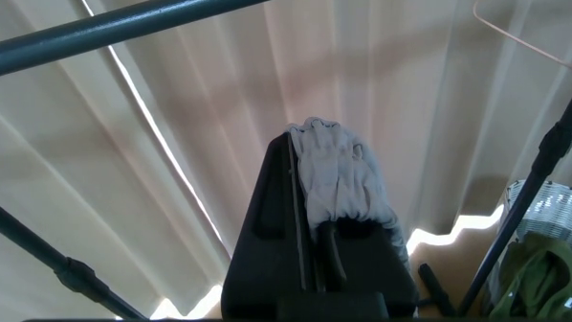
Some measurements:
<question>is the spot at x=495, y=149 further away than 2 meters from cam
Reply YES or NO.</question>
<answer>NO</answer>
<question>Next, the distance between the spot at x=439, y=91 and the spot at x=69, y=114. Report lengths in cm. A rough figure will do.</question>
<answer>It's about 76 centimeters.</answer>
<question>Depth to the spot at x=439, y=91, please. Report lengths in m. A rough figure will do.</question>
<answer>Approximately 0.70 meters.</answer>
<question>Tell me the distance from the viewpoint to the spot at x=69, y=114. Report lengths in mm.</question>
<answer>Depth: 550 millimeters.</answer>
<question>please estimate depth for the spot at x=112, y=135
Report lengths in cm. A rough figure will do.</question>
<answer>61 centimeters.</answer>
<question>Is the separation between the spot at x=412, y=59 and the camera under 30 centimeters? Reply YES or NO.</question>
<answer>NO</answer>
